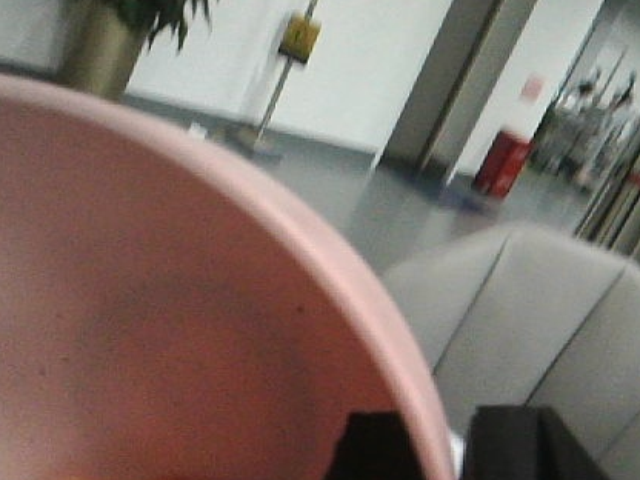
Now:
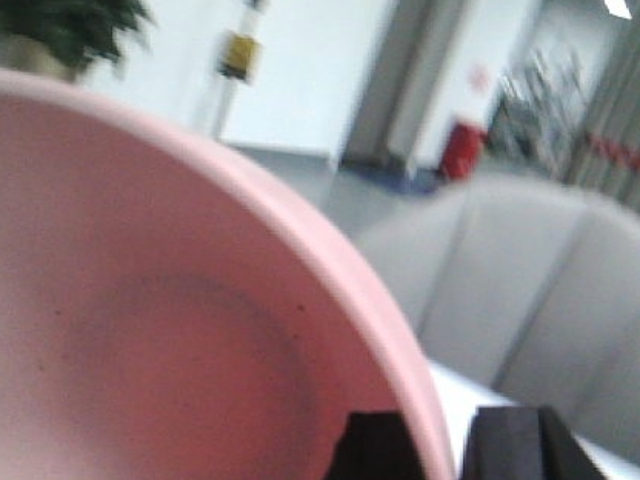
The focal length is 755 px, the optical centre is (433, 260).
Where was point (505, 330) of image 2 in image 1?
[519, 378]
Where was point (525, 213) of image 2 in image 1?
[556, 266]
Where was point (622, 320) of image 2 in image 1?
[636, 390]
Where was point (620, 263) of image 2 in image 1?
out of view
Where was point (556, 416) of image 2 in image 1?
on the gripper
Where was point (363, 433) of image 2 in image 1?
on the gripper
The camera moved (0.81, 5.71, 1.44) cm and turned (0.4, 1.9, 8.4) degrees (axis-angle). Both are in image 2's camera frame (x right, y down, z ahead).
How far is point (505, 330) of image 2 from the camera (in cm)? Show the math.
Match in image 1: (519, 378)
Lens distortion: small
Without the rotation = (519, 378) rotated by (-0.4, -1.9, -8.4) degrees = (511, 371)
Shift in y = 371 - 330 = 41 px
Pixels from centre = 371 - 260 = 111 px
Depth = (focal length * move down - pixels from centre * move ahead) / shift = (755 * 5.71 - 111 * 1.44) / 41 = (4311.05 - 159.84) / 41 = 4151.21 / 41 = 101.2 cm
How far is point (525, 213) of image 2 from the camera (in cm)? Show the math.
Match in image 1: (556, 266)
Lens distortion: small
Without the rotation = (556, 266) rotated by (-0.4, -1.9, -8.4) degrees = (530, 255)
Shift in y = 255 - 213 = 42 px
Pixels from centre = 255 - 260 = -5 px
Depth = (focal length * move down - pixels from centre * move ahead) / shift = (755 * 5.71 - (-5) * 1.44) / 42 = (4311.05 - (-7.2)) / 42 = 4318.25 / 42 = 102.8 cm
